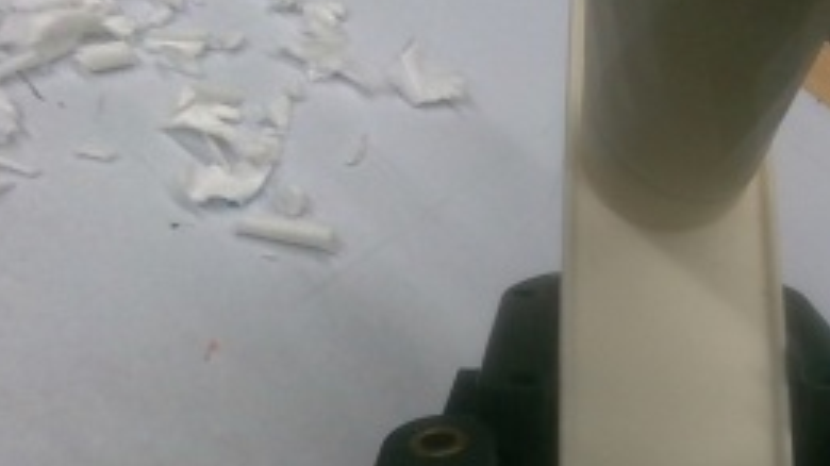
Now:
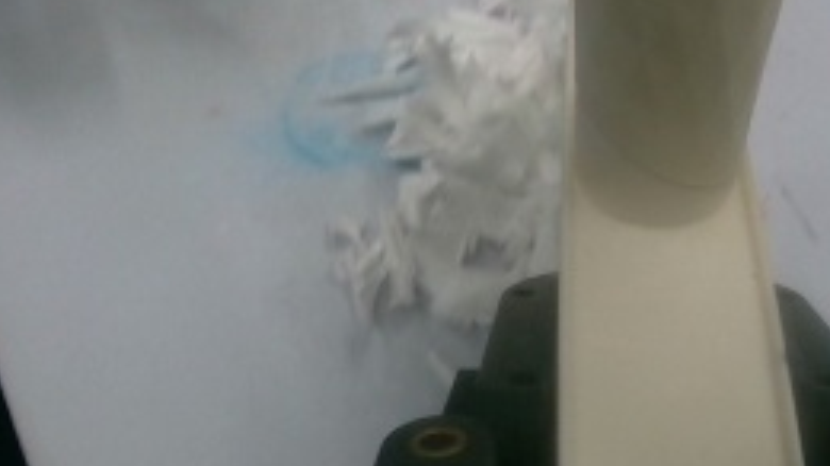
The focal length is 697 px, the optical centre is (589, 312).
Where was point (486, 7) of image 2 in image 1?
out of view
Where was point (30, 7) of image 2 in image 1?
out of view
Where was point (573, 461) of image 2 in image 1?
moved
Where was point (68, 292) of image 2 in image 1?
out of view
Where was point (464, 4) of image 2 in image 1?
out of view
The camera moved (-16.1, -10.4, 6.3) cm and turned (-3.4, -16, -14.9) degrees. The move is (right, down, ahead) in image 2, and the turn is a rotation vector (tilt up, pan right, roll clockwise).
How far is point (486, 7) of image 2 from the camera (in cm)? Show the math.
Match in image 1: out of view, so can't triangulate
Depth by eye ≈ 22.8 cm
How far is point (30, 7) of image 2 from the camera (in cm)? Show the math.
Match in image 1: out of view, so can't triangulate
Depth by eye ≈ 19.8 cm
